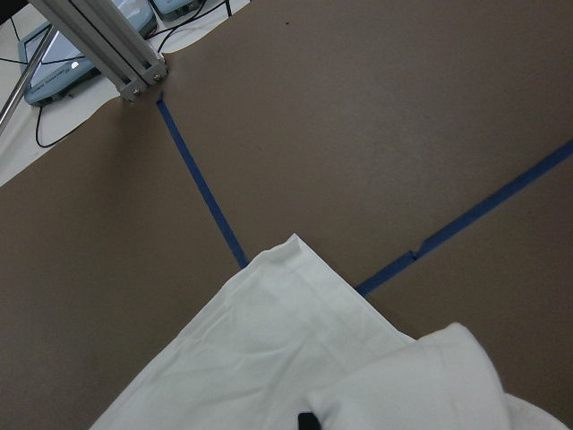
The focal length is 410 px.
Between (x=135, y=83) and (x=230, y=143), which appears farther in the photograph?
(x=135, y=83)

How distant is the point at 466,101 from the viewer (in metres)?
0.37

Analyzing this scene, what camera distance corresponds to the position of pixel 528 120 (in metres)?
0.35

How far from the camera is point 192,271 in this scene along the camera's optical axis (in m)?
0.40

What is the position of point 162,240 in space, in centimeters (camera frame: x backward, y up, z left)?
(-42.9, -2.8, 13.0)

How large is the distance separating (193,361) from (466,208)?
0.26m

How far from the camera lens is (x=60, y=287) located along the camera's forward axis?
45.2 cm

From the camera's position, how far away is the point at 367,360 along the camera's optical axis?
0.31 meters

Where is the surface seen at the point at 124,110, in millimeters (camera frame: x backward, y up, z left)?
(-539, 134, 212)

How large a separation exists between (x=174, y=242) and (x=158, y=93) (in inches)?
8.48

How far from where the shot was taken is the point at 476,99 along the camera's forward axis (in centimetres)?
37.2

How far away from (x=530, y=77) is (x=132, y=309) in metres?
0.43

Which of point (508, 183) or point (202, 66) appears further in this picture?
point (202, 66)

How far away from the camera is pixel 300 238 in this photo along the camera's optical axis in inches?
14.74

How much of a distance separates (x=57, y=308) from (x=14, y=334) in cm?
5.8

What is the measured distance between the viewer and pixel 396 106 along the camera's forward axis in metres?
0.40

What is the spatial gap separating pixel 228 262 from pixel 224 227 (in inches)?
1.52

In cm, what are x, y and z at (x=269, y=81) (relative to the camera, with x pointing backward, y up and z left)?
(-47.2, 15.0, 2.1)

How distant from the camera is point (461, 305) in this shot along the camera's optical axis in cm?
30.7

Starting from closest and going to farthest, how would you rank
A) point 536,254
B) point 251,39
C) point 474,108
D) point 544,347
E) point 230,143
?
1. point 544,347
2. point 536,254
3. point 474,108
4. point 230,143
5. point 251,39

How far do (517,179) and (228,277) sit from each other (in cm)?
25.9

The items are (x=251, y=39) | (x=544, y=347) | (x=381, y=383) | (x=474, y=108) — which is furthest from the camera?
(x=251, y=39)

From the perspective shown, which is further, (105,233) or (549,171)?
(105,233)
